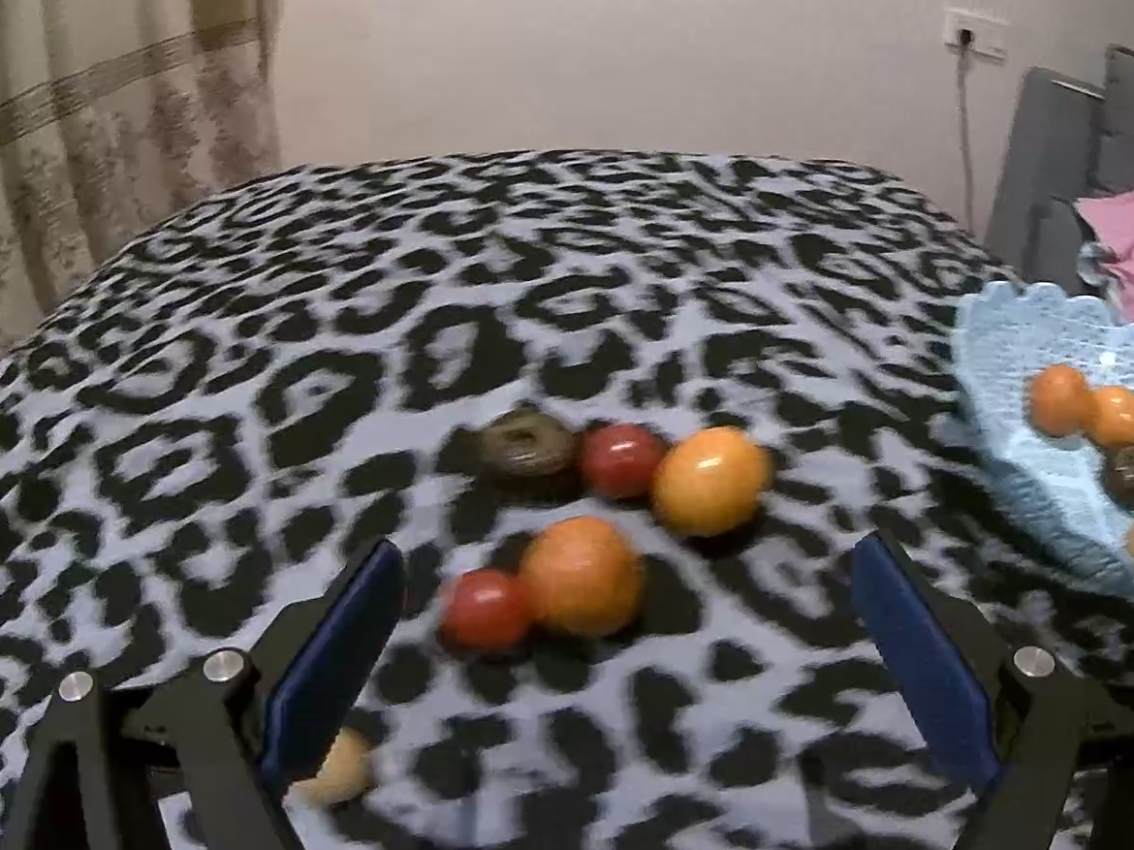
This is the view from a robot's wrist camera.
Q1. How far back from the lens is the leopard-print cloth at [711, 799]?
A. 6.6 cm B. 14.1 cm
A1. B.

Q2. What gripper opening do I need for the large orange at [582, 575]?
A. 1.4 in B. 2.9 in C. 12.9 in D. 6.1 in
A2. A.

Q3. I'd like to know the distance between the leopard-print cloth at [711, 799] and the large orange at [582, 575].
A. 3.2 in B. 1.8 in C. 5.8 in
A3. A.

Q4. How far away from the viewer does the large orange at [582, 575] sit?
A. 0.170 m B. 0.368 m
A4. A.

